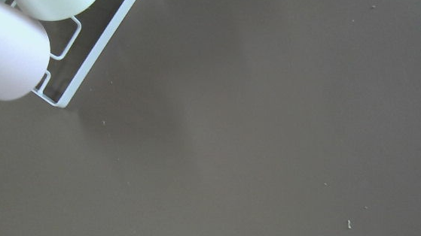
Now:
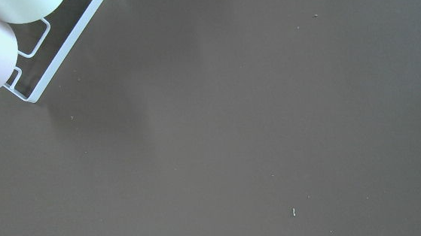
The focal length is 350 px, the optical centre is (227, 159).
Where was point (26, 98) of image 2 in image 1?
[55, 103]
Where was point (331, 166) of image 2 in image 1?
[389, 173]
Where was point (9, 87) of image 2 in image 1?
[37, 92]
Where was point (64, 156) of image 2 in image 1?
[95, 164]
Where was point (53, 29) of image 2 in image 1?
[84, 29]
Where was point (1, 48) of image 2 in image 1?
[33, 47]
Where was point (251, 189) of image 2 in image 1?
[299, 199]
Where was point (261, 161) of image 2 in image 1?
[311, 168]
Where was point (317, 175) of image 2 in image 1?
[374, 183]
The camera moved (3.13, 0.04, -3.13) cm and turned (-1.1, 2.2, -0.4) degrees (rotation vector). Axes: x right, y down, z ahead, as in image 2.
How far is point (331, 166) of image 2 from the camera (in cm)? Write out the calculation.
Same point in image 1: (389, 173)
Lens distortion: small
Corrected for the turn = (389, 173) rotated by (1.1, -2.2, 0.4) degrees = (373, 167)
Shift in x = 373 - 331 = 42 px
Pixels from centre = 373 - 227 = 146 px
Depth = (focal length * move right - pixels from centre * move ahead) / shift = (350 * 3.13 - 146 * (-3.13)) / 42 = (1095.5 - (-456.98)) / 42 = 1552.48 / 42 = 37.0 cm
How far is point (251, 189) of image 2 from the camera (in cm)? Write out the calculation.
Same point in image 1: (299, 199)
Lens distortion: small
Corrected for the turn = (299, 199) rotated by (1.1, -2.2, 0.4) degrees = (285, 192)
Shift in x = 285 - 251 = 34 px
Pixels from centre = 285 - 227 = 58 px
Depth = (focal length * move right - pixels from centre * move ahead) / shift = (350 * 3.13 - 58 * (-3.13)) / 34 = (1095.5 - (-181.54)) / 34 = 1277.04 / 34 = 37.6 cm
